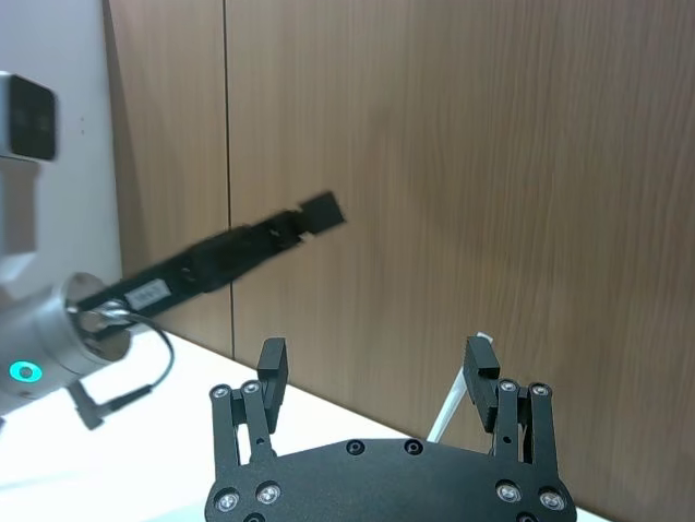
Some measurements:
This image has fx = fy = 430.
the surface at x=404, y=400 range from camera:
49 cm
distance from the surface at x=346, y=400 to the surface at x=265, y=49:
45 cm
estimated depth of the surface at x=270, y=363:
16 cm
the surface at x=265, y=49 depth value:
54 cm
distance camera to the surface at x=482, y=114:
39 cm
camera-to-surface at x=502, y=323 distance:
40 cm
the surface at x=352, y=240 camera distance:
50 cm
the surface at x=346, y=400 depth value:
55 cm
